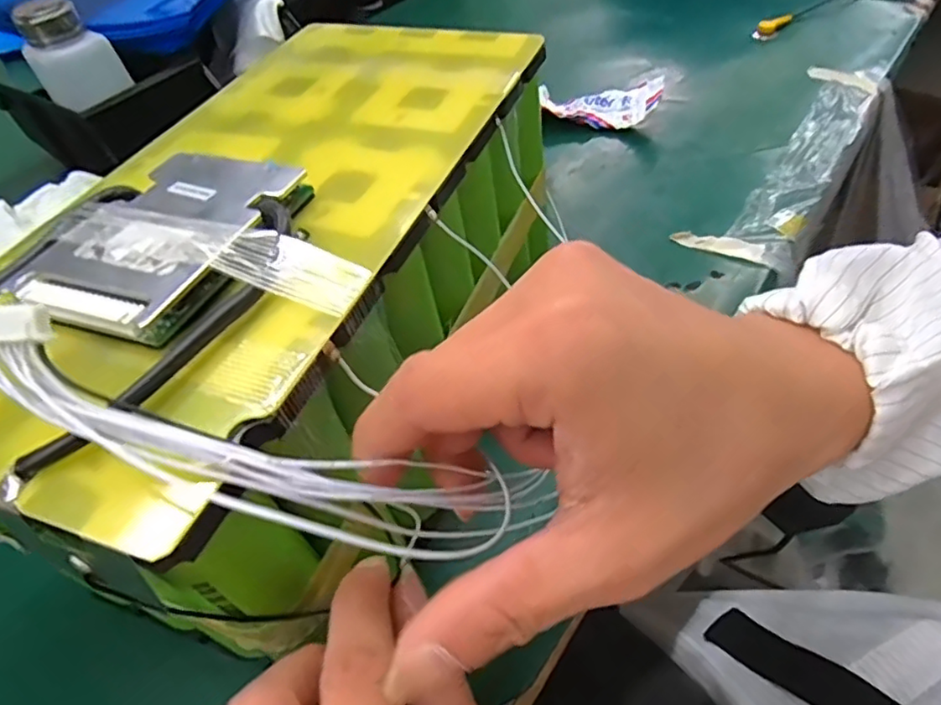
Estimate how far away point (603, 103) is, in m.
0.49
